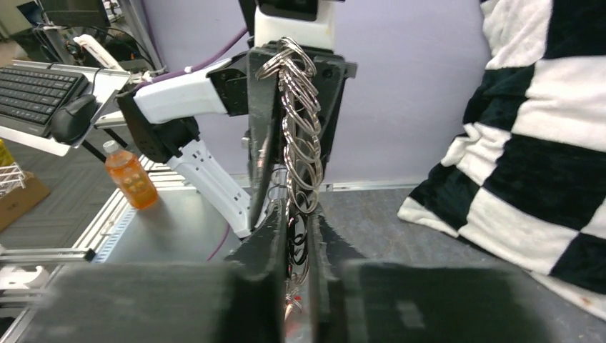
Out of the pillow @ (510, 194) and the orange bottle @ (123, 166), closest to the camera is the pillow.
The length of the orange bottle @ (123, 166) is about 8.0 in.
